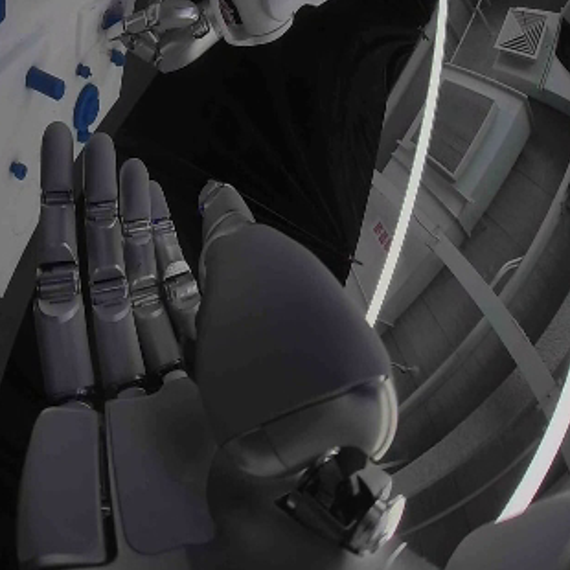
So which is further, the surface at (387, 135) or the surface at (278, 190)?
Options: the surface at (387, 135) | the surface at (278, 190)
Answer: the surface at (387, 135)
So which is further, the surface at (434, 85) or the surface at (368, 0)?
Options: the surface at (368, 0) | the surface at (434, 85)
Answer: the surface at (434, 85)
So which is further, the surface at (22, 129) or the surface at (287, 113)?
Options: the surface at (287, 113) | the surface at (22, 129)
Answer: the surface at (287, 113)
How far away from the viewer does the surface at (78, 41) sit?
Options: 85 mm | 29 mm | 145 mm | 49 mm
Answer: 145 mm
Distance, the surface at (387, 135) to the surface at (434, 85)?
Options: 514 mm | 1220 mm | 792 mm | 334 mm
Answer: 1220 mm
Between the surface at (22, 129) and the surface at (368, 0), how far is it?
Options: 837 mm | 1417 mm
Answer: 1417 mm
